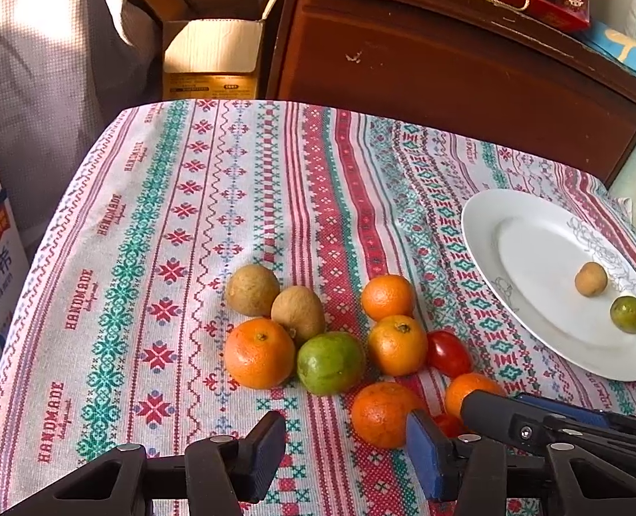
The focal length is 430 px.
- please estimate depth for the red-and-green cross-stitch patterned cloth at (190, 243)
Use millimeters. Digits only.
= 251
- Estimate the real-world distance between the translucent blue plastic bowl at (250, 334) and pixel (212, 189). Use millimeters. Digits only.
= Not in frame.
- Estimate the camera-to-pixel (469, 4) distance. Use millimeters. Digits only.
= 325
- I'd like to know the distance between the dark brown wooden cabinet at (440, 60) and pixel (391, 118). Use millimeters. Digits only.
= 81
